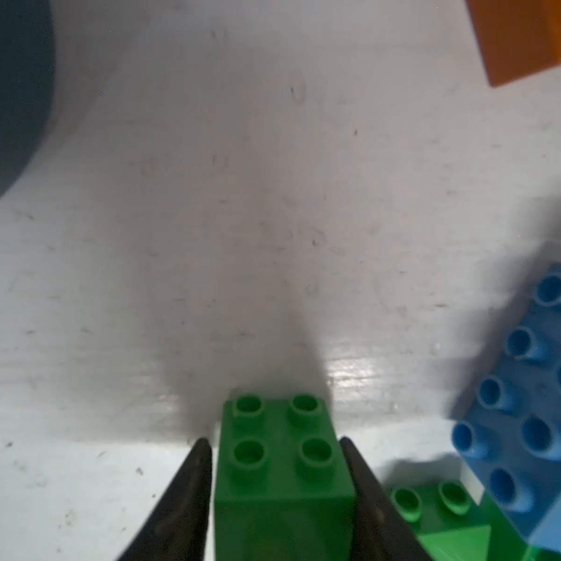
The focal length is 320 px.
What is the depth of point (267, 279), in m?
0.088
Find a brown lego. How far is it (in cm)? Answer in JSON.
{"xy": [533, 33], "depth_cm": 6.4}
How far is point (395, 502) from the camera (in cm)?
10.3
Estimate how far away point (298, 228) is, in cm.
8.4
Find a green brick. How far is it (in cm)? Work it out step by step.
Pixel: (284, 495)
Endpoints: (217, 477), (350, 477)
Size in pixels = 350 - 217 = 133 px
Real size ≈ 3.1 cm
Distance = focal length · real size / size in pixels = 320 · 3.1 / 133 = 7.5 cm
